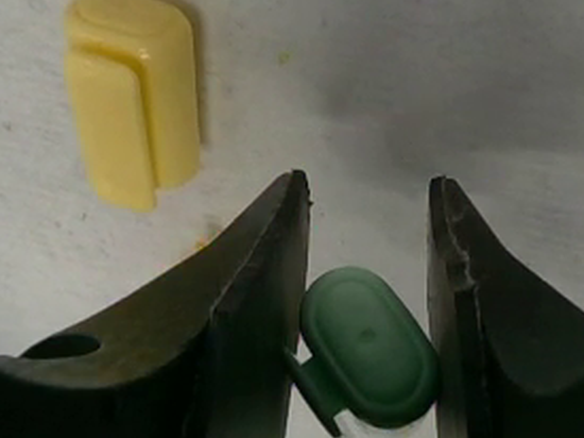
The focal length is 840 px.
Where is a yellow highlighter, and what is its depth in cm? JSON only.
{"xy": [132, 41], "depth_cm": 14.5}
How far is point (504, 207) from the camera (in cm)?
16.5
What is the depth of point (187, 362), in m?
0.071
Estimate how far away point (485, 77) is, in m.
0.145
